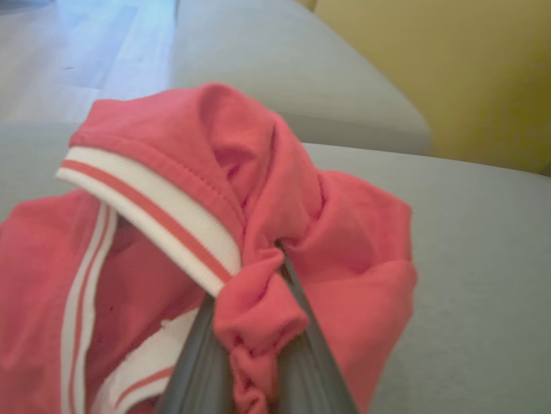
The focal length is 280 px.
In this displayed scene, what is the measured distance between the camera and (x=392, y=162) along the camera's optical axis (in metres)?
0.395

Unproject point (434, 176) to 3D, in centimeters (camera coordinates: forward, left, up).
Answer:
(39.1, -21.3, 4.1)

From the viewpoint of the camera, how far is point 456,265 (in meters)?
0.265

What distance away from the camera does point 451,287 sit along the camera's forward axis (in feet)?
0.798

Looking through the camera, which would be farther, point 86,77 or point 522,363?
point 86,77

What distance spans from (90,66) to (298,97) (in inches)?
42.68

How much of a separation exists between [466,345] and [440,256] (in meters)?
0.082

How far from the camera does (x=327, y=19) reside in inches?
48.69

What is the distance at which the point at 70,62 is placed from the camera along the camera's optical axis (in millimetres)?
1100

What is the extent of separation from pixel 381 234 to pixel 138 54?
1589 mm

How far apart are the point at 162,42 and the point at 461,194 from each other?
1.686m

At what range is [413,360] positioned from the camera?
0.189 metres

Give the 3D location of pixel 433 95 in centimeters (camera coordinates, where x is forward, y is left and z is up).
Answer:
(71.7, -38.5, 27.2)

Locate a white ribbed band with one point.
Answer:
[152, 222]

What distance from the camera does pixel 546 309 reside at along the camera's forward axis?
26.0 cm

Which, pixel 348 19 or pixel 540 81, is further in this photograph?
pixel 348 19

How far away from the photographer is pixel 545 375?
21.1 cm

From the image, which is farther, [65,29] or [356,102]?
[65,29]
